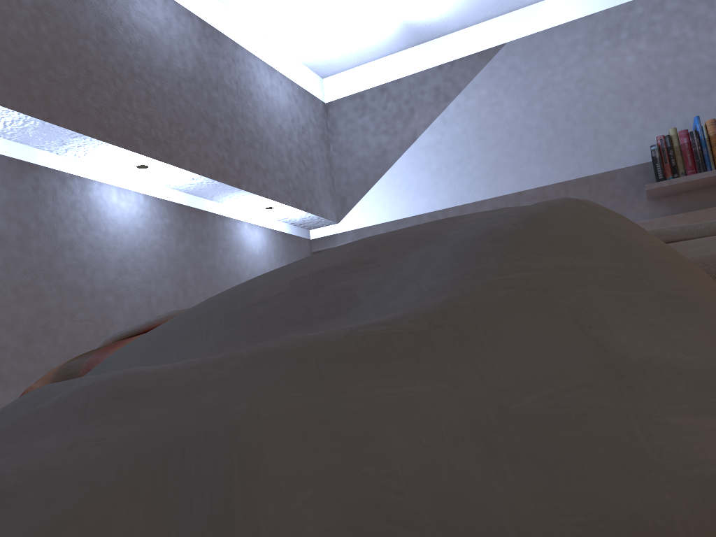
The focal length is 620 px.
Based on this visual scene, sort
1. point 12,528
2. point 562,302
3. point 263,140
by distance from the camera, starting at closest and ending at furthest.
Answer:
point 12,528 < point 562,302 < point 263,140

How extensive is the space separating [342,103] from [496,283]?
3.97 m

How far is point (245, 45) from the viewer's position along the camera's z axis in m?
3.39

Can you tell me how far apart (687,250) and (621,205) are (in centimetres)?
297

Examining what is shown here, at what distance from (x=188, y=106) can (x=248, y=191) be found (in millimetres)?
521

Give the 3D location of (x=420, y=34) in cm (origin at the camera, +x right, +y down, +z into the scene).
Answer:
(38, -142, 377)

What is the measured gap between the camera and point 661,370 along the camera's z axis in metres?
0.26

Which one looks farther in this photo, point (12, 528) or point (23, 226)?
point (23, 226)

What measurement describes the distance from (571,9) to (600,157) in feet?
2.89

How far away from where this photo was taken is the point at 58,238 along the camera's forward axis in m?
2.36

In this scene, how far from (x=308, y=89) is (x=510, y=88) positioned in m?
1.26

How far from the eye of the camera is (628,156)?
10.7 feet

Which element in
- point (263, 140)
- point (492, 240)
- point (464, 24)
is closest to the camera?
point (492, 240)

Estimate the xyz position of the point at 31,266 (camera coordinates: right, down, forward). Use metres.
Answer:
(-1.18, -0.01, 2.23)

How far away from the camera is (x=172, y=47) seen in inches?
111

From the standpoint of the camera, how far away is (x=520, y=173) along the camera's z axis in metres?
3.52

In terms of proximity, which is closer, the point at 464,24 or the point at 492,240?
the point at 492,240

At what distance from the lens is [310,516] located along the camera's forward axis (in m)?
0.21

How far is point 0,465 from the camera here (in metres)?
0.23

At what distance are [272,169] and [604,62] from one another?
6.24 ft

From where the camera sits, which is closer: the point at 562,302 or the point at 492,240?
the point at 562,302

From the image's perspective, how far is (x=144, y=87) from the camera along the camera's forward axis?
2.60 metres

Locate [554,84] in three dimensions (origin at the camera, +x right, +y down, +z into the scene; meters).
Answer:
(1.11, -1.03, 3.48)
